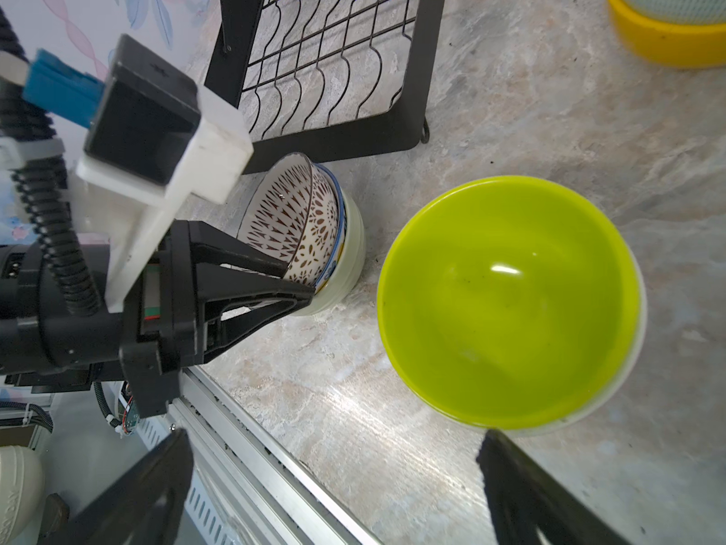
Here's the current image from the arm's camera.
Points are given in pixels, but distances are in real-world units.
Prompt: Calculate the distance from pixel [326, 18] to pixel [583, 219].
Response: ~0.393 m

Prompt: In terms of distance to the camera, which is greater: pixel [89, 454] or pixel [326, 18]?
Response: pixel [89, 454]

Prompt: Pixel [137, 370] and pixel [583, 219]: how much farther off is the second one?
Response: ~0.020 m

